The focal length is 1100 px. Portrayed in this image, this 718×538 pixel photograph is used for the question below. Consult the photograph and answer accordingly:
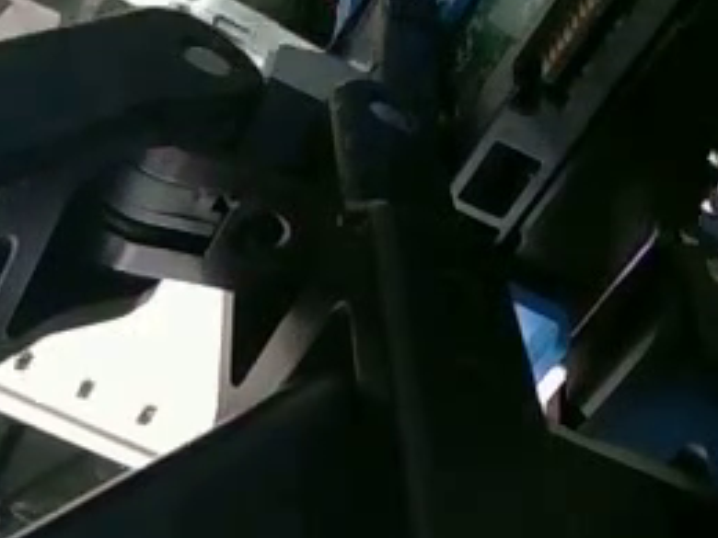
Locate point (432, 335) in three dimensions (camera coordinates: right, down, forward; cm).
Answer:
(0.6, 0.5, 8.4)

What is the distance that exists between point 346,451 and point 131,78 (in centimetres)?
4.2

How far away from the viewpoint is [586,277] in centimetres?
13.4

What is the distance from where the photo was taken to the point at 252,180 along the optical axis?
0.362 ft

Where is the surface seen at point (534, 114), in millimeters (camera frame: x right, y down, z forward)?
(20, -18, 124)

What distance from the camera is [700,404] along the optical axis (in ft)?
0.345

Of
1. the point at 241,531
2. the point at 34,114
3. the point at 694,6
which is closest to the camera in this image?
the point at 241,531

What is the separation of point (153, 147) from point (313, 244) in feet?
0.066

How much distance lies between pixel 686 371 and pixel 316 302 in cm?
3.8

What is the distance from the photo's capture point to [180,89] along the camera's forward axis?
10.3 centimetres

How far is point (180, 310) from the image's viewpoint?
640 mm

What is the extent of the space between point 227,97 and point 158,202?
0.040ft

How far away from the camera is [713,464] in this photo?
0.098 meters

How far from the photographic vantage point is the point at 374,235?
94 mm

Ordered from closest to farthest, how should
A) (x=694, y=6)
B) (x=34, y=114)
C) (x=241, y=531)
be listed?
(x=241, y=531), (x=34, y=114), (x=694, y=6)

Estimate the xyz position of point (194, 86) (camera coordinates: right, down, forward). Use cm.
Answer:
(-1.6, -1.8, 10.5)

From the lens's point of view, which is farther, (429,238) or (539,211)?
(539,211)

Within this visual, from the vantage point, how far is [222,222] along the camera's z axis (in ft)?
0.362

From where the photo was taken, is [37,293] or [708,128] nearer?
[37,293]

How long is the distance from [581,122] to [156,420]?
60.1 cm

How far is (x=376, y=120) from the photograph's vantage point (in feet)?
0.375

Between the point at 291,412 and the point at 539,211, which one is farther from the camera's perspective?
the point at 539,211
